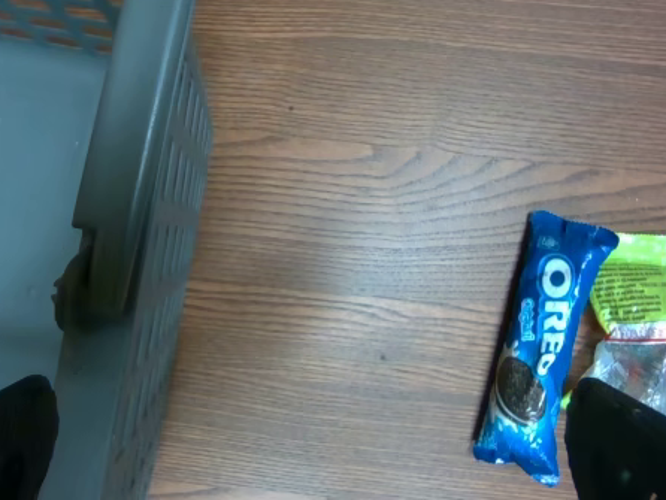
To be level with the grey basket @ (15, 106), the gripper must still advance 32 centimeters.
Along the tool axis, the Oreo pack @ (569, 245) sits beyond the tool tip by 25 centimeters.
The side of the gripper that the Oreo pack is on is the right.
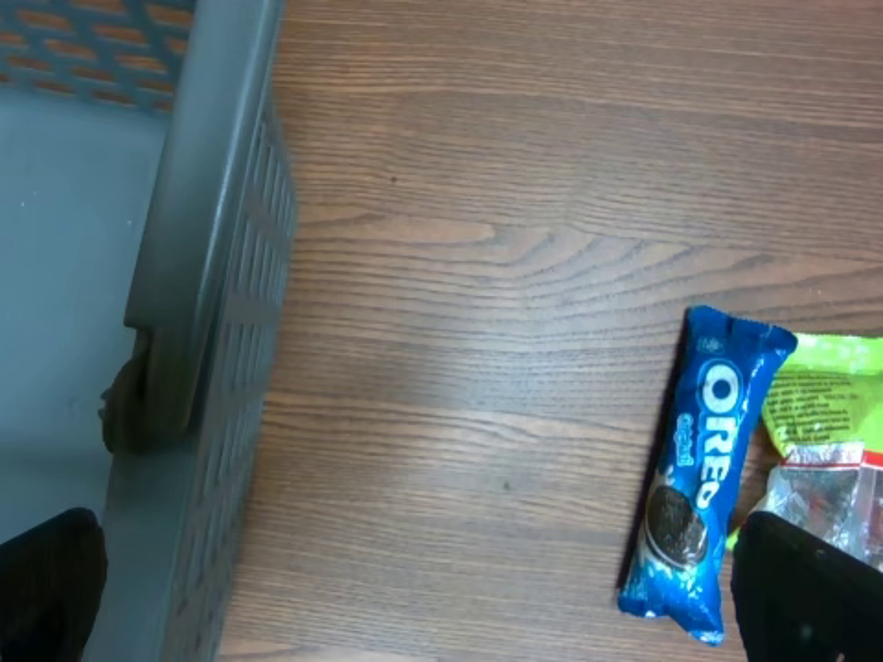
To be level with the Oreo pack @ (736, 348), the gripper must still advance 25 centimeters.
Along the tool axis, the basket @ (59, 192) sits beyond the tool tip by 31 centimeters.
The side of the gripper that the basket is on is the left.
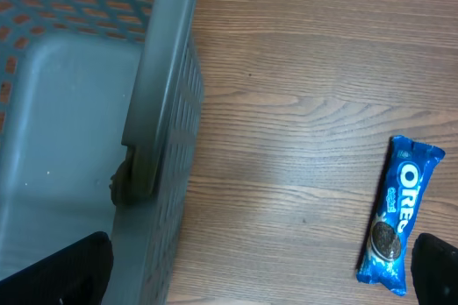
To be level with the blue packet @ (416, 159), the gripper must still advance 25 centimeters.
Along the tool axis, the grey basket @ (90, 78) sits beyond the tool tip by 32 centimeters.
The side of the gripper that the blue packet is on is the right.
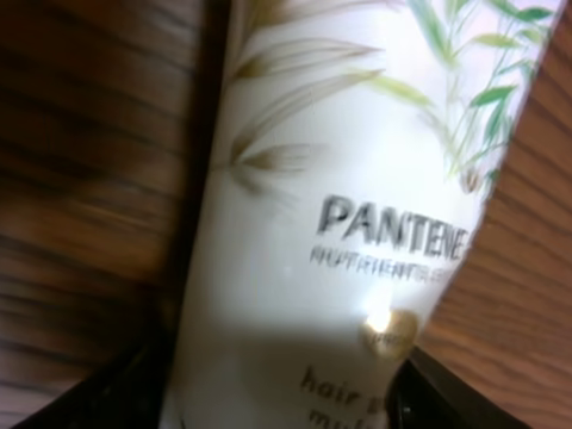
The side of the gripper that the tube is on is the right.
